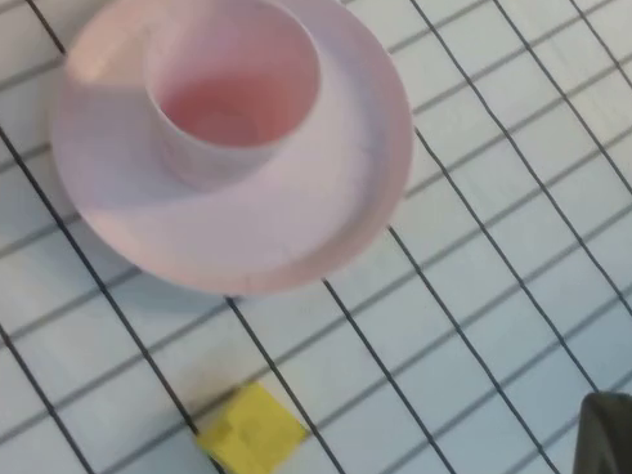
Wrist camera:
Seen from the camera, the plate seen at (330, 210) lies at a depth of 42.0 cm.
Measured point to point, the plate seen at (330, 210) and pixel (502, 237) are 10.2 cm apart.
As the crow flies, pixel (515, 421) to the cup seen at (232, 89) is 23.0 cm.
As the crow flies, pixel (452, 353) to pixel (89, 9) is 26.4 cm.
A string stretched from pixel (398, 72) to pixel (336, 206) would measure 8.6 cm.
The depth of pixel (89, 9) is 42.1 cm.
